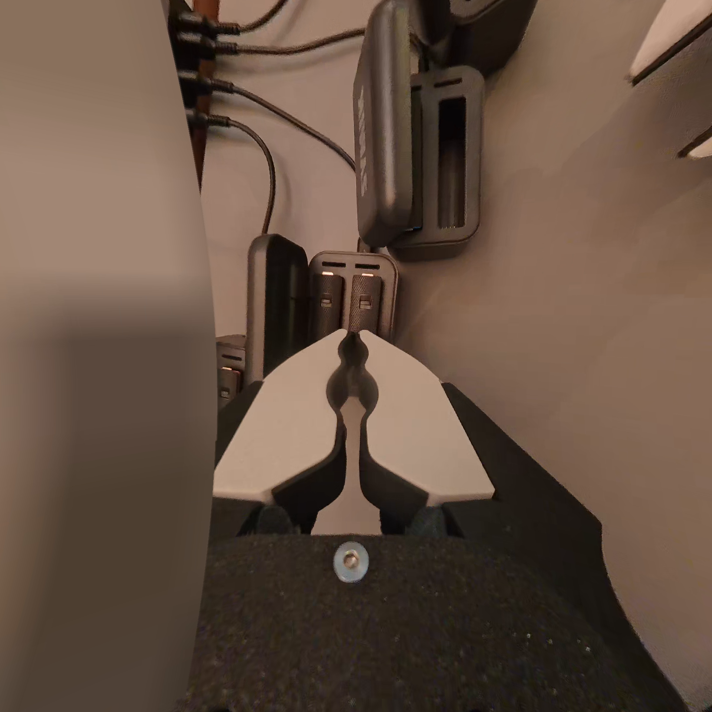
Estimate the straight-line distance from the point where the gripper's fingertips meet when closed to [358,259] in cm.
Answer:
4.0

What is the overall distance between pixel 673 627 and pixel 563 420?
0.160m

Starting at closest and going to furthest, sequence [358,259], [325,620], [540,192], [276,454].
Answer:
[325,620] → [276,454] → [358,259] → [540,192]

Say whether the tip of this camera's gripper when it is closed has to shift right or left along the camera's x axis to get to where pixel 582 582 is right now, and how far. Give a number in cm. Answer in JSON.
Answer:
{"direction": "right", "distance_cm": 4.0}

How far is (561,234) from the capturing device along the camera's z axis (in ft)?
0.581

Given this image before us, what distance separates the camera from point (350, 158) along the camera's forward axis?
0.186 m

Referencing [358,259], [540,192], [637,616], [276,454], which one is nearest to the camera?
[276,454]

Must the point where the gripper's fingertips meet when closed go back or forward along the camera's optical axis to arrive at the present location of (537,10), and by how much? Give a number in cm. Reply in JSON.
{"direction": "forward", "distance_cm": 2.0}

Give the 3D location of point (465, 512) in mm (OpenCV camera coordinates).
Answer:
(22, 32, 60)

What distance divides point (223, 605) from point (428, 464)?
1.82 inches

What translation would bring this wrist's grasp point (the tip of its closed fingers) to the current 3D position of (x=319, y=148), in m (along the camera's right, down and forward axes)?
(-0.022, -0.126, 0.051)

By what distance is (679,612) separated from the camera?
19.7 centimetres

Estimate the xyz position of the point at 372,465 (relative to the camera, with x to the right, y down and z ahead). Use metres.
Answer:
(0.004, 0.026, 0.070)

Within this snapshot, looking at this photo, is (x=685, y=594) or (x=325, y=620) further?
(x=685, y=594)

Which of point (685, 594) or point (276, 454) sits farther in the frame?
point (685, 594)

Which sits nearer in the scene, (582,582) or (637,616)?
(582,582)

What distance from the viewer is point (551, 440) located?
0.196 m

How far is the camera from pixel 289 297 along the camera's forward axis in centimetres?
13.5

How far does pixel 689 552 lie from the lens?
190 mm

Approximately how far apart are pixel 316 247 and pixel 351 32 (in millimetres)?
121

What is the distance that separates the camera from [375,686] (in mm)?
38

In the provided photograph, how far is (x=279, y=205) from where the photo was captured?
0.205m

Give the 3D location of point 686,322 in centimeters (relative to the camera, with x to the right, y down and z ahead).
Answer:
(19.1, -1.9, 17.2)

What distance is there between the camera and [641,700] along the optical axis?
3.8 cm

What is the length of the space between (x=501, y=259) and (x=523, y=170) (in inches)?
2.02

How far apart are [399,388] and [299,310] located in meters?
0.074

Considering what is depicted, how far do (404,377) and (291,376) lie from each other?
3.7 centimetres
